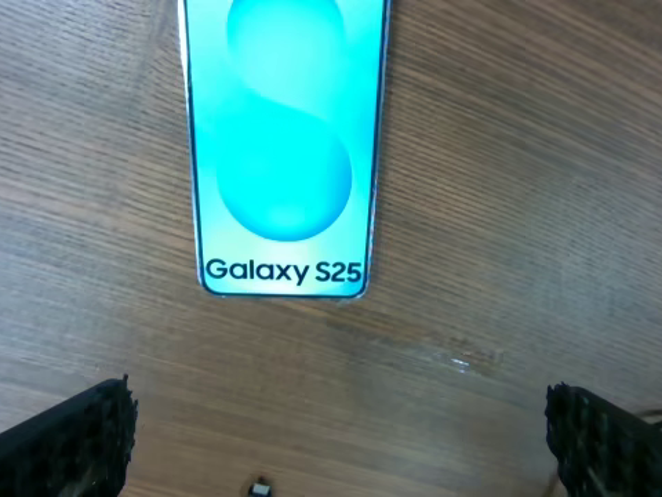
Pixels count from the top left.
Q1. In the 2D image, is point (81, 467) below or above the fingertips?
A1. below

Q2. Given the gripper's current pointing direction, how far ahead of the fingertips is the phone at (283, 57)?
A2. 4.0 inches

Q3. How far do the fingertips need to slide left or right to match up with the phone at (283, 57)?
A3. left 0.9 inches

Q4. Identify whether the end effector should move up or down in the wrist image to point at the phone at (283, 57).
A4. up

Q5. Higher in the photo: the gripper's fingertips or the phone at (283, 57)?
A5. the phone at (283, 57)

